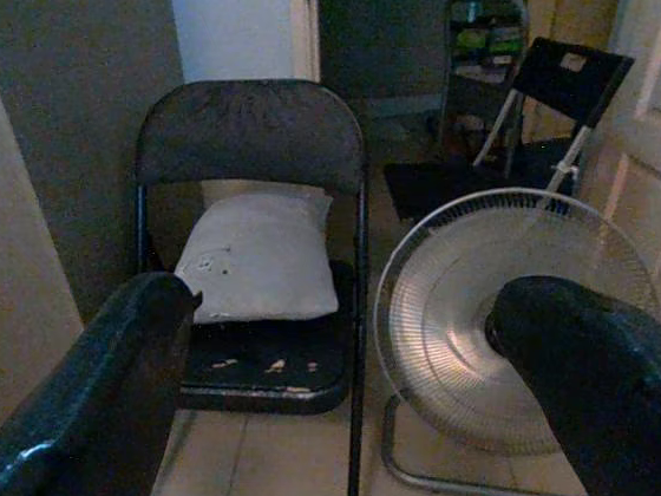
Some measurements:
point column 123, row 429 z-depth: 65 millimetres
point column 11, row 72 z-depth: 607 millimetres
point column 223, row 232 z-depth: 823 millimetres
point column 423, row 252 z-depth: 844 millimetres
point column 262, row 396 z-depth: 679 millimetres
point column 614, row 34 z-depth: 1114 millimetres
